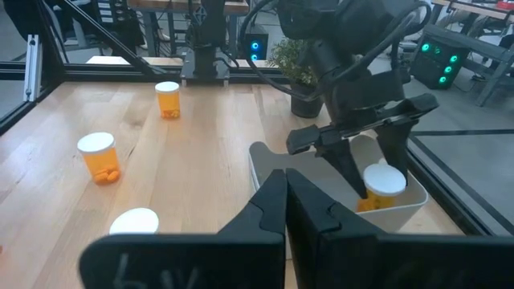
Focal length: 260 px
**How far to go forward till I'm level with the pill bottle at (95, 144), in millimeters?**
233 mm along the approach axis.

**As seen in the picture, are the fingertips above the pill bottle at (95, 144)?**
No.

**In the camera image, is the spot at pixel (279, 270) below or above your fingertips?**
In the camera image, the spot at pixel (279, 270) is below the fingertips.

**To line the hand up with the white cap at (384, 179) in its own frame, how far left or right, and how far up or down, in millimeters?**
To center the white cap at (384, 179) on the tool axis, the gripper moves 141 mm to the right and 89 mm down.

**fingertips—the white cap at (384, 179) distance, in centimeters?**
Roughly 24.0 cm.

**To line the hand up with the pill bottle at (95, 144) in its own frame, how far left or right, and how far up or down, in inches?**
It's 9.0 in to the left and 2.7 in down in the gripper's frame.

